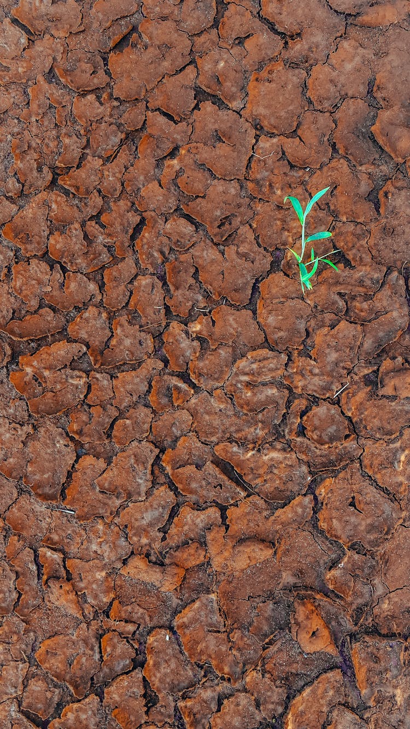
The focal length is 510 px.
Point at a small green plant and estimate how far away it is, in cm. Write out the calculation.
Location: (315, 237)
Endpoints: (311, 287), (313, 195)
Apparent span = √((313 − 311)² + (287 − 195)²) = 92 px
True span ≈ 7.4 cm
Depth = focal length × true span / apparent span = 510 × 7.4 / 92 = 41.0 cm
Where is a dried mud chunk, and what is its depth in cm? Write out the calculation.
Location: (267, 468)
Endpoints: (215, 446), (305, 485)
Apparent span = √((305 − 215)² + (485 − 446)²) = 98 px
True span ≈ 8.1 cm
Depth = focal length × true span / apparent span = 510 × 8.1 / 98 = 42.2 cm
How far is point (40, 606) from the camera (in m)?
0.426
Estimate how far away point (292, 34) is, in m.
0.423
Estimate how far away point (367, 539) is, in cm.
41.4
